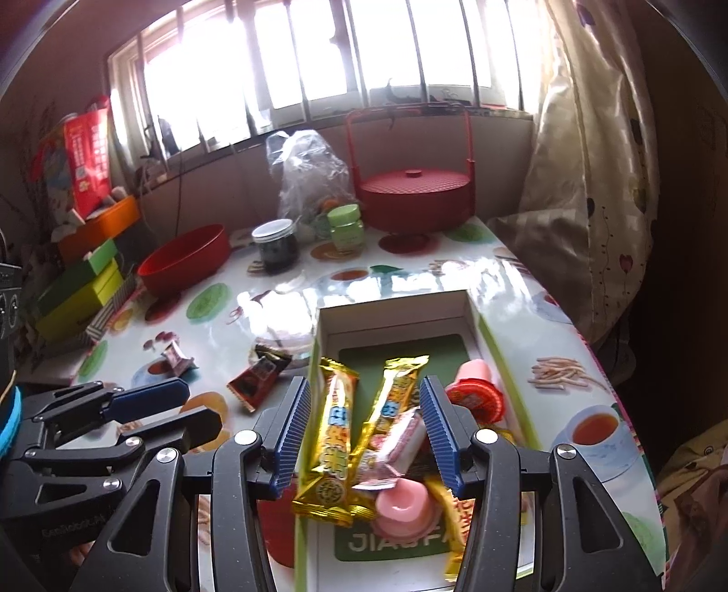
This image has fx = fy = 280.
Which one is more distant from the lens: the open green cardboard box at x=493, y=345 or the pink jelly cup at x=404, y=506?
Between the open green cardboard box at x=493, y=345 and the pink jelly cup at x=404, y=506, the one lying at greater depth is the open green cardboard box.
What's the straight distance from the red-lidded jelly at x=473, y=398 over to the open green cardboard box at x=493, y=345?
In the real scene, the red-lidded jelly at x=473, y=398 and the open green cardboard box at x=493, y=345 are separated by 5.5 cm, point to point.
What's the front-to-back distance from the red-and-black packet at x=256, y=380 to point x=289, y=268, relative to the camera?
Along the optical axis, point x=289, y=268 is offset behind the red-and-black packet at x=256, y=380 by 18.8 cm.
In this picture, how far from the camera is point x=281, y=317?
Relative to the camera, point x=281, y=317 sits at a depth of 33.0 cm.
How far off is the red-lidded jelly at x=473, y=398 from whoever took this picture?
Relative to the camera, the red-lidded jelly at x=473, y=398 sits at a depth of 17.0 cm.
